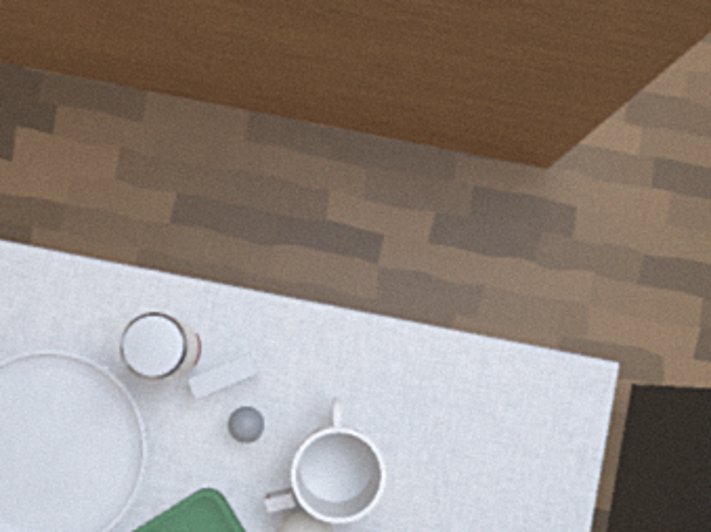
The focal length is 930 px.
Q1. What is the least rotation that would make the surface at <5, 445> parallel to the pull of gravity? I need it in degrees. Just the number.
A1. 90

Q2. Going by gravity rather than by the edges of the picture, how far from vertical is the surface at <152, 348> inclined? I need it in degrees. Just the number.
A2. 90

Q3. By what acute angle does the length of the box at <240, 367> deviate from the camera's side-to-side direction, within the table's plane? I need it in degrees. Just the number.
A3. 23

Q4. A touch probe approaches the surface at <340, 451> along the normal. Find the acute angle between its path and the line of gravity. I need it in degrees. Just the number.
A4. 0

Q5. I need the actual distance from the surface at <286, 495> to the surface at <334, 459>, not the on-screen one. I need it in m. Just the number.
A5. 0.07

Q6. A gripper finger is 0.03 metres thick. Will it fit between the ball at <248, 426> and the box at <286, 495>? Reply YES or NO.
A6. YES

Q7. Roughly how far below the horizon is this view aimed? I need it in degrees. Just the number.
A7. 83

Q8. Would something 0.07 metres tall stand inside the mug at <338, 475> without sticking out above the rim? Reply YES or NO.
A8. YES

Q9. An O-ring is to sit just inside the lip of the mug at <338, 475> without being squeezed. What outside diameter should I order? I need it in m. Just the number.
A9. 0.08

